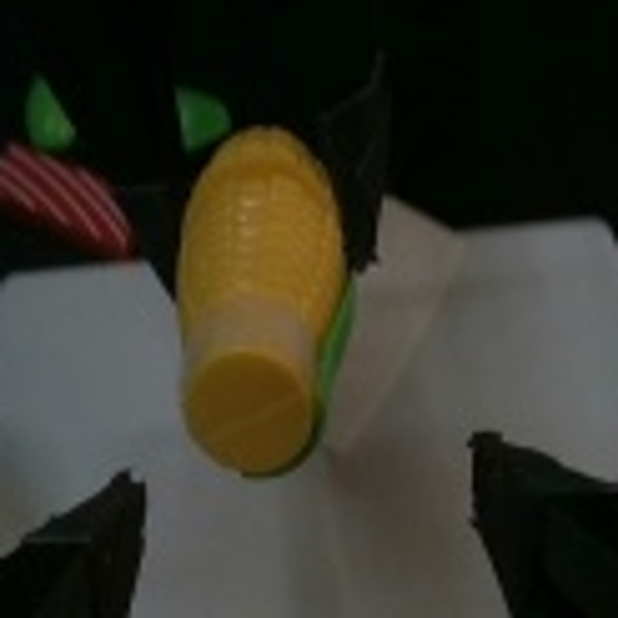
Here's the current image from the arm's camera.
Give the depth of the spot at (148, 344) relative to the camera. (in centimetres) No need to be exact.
33
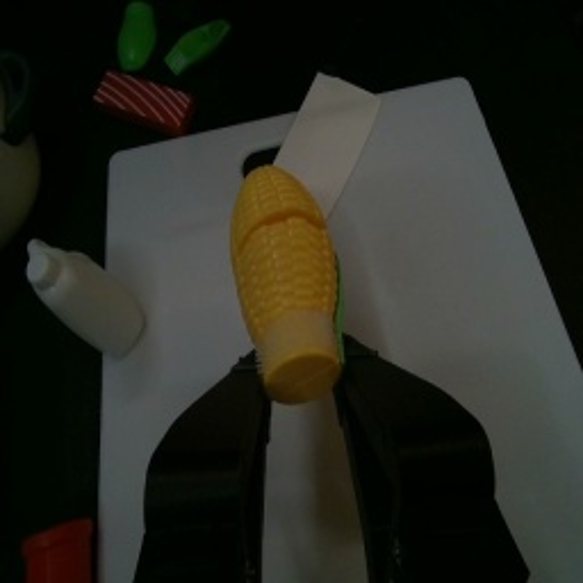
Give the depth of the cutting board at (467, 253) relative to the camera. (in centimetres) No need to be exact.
22
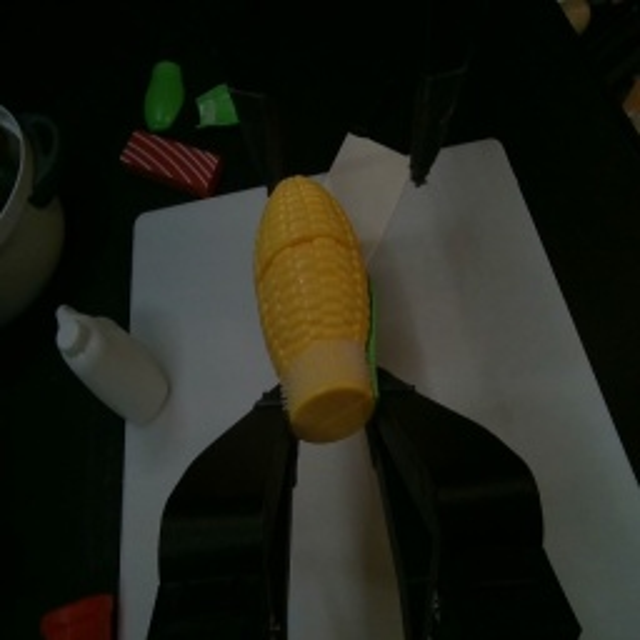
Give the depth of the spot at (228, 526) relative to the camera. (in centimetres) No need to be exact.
7
